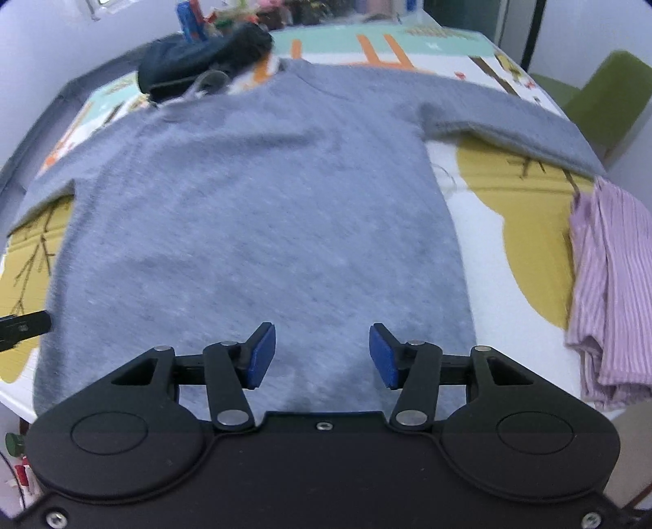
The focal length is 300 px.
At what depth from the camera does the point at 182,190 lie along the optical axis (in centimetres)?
35.3

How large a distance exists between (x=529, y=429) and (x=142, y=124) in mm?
584

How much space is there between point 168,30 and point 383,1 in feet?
3.804

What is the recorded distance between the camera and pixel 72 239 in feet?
1.088

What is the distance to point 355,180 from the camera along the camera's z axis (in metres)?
0.327

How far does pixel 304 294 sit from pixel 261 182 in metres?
0.149

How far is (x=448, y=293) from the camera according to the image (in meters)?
0.250

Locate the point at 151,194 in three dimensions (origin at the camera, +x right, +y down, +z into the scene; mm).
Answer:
(-233, -88, 356)

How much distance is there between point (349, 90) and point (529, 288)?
371 mm

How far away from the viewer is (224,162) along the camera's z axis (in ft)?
1.184

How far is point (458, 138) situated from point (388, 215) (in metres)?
0.177

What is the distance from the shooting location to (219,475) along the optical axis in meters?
0.039

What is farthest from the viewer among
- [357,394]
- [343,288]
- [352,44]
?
[352,44]

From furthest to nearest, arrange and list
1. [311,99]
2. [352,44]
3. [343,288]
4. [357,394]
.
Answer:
[352,44] > [311,99] > [343,288] > [357,394]

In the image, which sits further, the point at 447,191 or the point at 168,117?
the point at 168,117

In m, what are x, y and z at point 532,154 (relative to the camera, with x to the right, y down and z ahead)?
(0.289, -0.147, 0.332)

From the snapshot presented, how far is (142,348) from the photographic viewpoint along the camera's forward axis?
25.8cm

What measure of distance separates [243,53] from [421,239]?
0.528 m

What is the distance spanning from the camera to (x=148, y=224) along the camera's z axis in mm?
333

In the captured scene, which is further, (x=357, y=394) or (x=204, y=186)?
(x=204, y=186)

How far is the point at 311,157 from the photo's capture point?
0.350 meters

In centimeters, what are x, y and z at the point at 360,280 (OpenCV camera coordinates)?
(3.2, 1.9, 27.2)

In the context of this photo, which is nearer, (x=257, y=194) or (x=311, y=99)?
(x=257, y=194)
